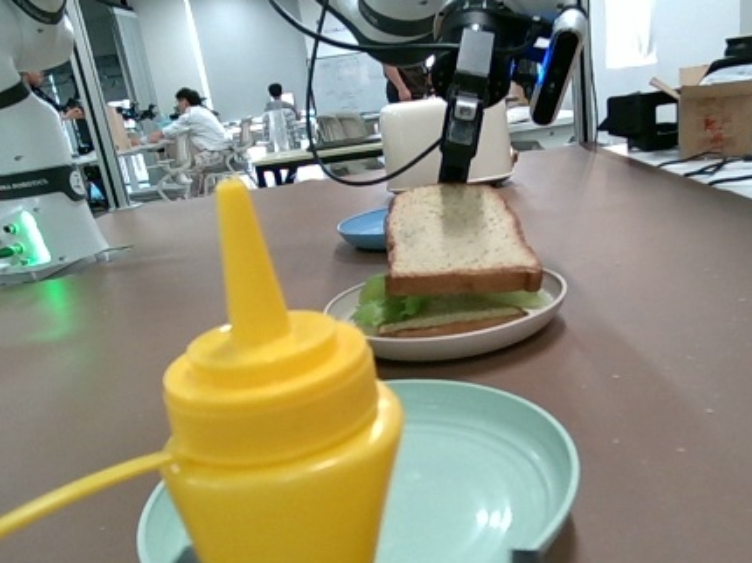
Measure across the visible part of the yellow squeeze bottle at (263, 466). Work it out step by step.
True size ~ 3.9 cm
Opposite edges: (163, 474), (393, 458)
Size in pixels = sqrt((393 - 163)**2 + (474 - 458)**2) = 231 px
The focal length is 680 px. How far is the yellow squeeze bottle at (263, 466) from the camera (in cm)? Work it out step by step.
Depth = focal length * true size / size in pixels = 680 * 3.9 / 231 = 11.5 cm
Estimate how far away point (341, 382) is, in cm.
11.4
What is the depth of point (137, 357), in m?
0.592
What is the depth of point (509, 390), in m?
0.436
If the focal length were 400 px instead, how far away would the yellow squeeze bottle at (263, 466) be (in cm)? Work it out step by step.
Depth = focal length * true size / size in pixels = 400 * 3.9 / 231 = 6.8 cm
